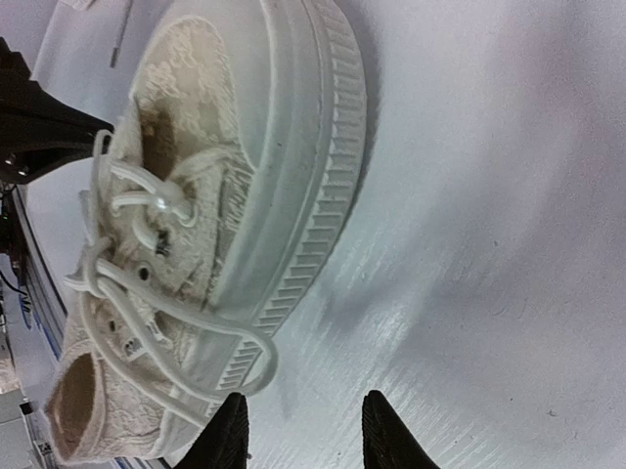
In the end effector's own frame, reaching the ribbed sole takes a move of 0.4 inches right, 2.6 inches up and 1.6 inches forward.
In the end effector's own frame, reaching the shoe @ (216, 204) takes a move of 1.1 inches left, 2.1 inches up and 1.0 inches forward.
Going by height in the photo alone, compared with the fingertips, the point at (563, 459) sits lower.
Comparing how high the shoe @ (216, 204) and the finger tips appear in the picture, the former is higher.
